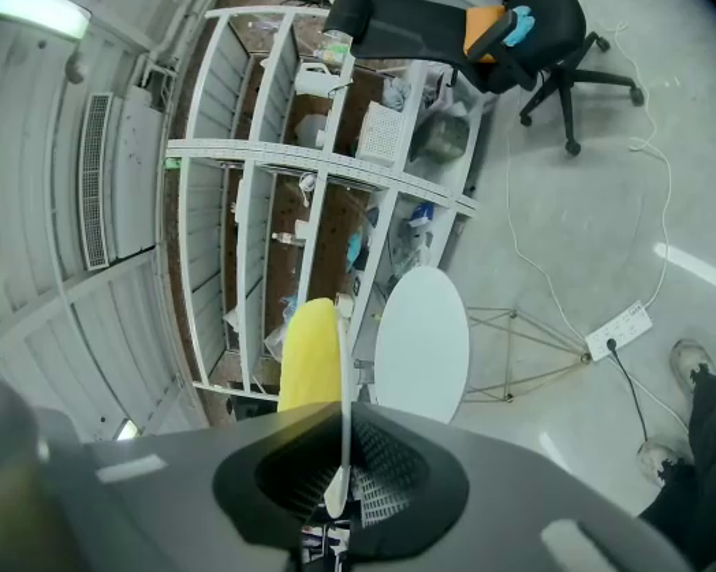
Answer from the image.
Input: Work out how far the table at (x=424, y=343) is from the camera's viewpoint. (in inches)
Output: 19.5
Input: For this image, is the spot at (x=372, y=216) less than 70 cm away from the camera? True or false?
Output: False
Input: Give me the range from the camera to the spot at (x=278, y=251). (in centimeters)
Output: 178.6
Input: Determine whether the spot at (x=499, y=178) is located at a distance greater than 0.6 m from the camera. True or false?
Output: True
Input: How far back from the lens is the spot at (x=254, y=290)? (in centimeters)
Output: 161.9
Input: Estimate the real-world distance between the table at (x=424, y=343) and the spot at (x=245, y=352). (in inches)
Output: 57.7
